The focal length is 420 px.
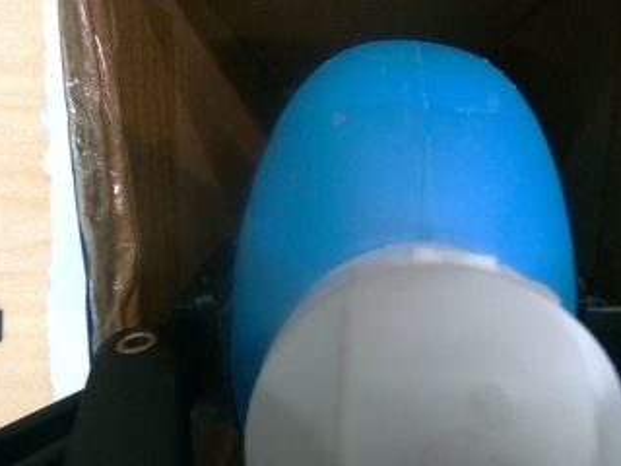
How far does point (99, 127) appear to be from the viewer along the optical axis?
67mm

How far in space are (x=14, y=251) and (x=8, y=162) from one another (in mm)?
54

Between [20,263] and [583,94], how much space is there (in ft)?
0.998

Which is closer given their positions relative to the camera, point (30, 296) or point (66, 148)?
point (66, 148)

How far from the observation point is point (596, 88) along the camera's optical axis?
0.093m

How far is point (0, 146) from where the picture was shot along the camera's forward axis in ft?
0.866

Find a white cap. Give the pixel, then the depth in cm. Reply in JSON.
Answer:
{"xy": [431, 371], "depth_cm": 5.5}

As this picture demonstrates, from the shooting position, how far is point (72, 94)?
6.6 cm

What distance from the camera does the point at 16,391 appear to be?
0.280 meters

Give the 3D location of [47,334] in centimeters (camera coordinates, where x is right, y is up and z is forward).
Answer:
(-16.4, -6.4, 27.3)

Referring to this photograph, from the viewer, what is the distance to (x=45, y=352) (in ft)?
0.899

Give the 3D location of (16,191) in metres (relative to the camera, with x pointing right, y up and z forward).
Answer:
(-0.177, 0.025, 0.266)

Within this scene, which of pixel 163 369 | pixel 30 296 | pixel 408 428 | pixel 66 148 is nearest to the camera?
pixel 408 428

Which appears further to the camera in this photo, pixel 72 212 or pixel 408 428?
pixel 72 212

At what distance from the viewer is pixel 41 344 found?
0.899 feet

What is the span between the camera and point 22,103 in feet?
0.849

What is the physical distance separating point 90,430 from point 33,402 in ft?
0.895

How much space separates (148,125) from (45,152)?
22.3cm
